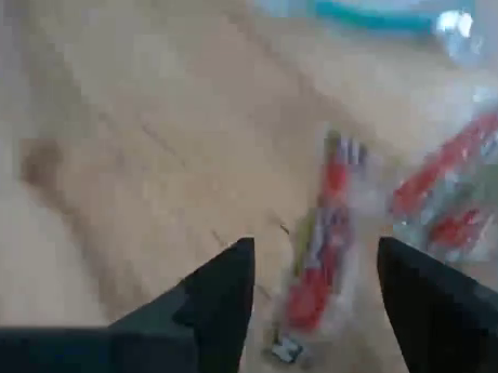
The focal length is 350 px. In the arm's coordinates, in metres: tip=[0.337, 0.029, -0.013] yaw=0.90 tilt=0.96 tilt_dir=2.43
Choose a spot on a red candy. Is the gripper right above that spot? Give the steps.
Red candy: at (319, 260)
Where the gripper would land: (319, 266)
Offset right in the picture ≈ 0.000 m
Offset up in the picture ≈ 0.003 m
Picture right, in the arm's axes = (cos(yaw), sin(yaw)) = (cos(0.90), sin(0.90)) = (0.622, 0.783)
Picture up, in the arm's axes = (-sin(yaw), cos(yaw)) = (-0.783, 0.622)
Move = offset right × picture right + offset up × picture up = 0.000 × (0.622, 0.783) + 0.003 × (-0.783, 0.622) = (-0.002, 0.002) m
Goal = tip + move = (0.337, 0.029) + (-0.002, 0.002) = (0.335, 0.031) m
Distance to move = √((-0.002)² + 0.002²) = 0.003 m
Lined up (within 0.02 m)? 0.003 < 0.02, so yes
